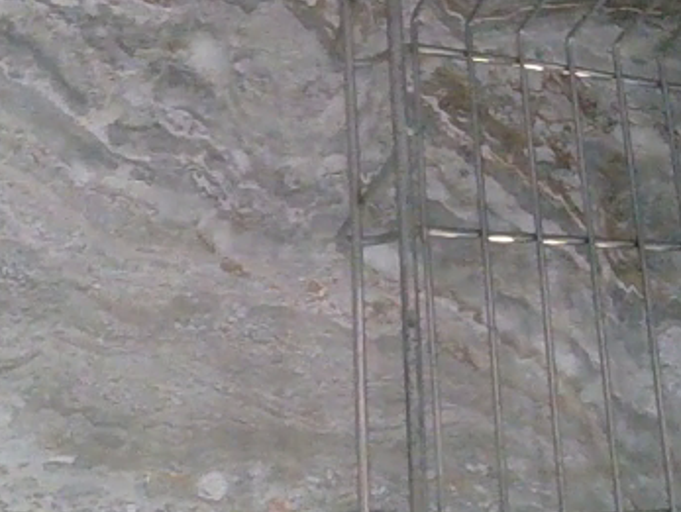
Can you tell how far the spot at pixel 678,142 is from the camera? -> Depth: 15.4 in.
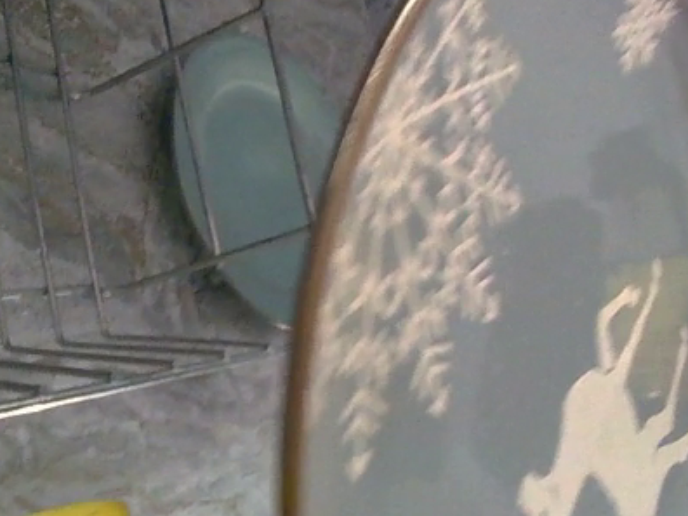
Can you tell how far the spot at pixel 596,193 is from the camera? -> Depth: 6.2 in.
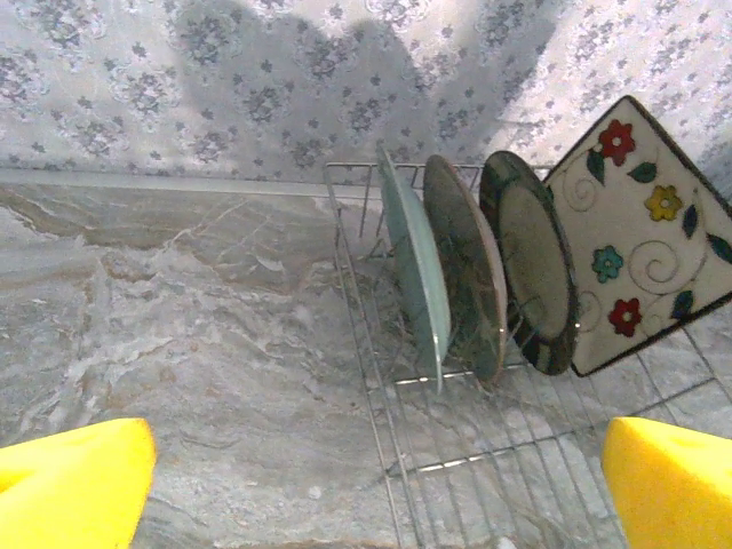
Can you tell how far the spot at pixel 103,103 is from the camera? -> Depth: 17.7 in.
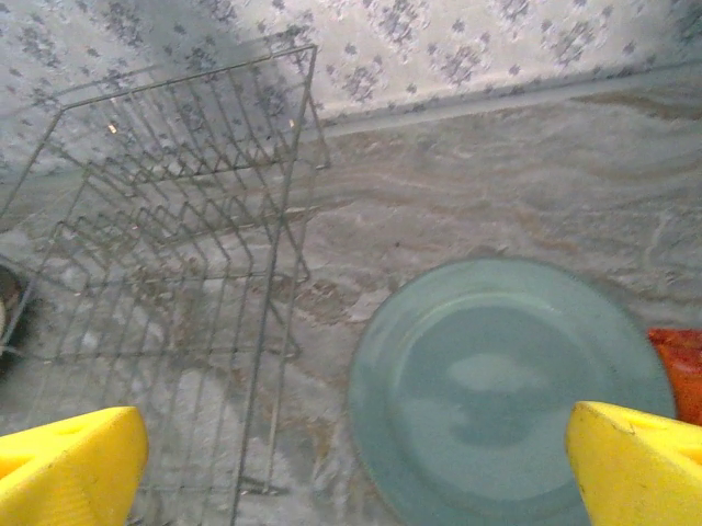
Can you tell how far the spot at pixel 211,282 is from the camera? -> Depth: 18.1 in.
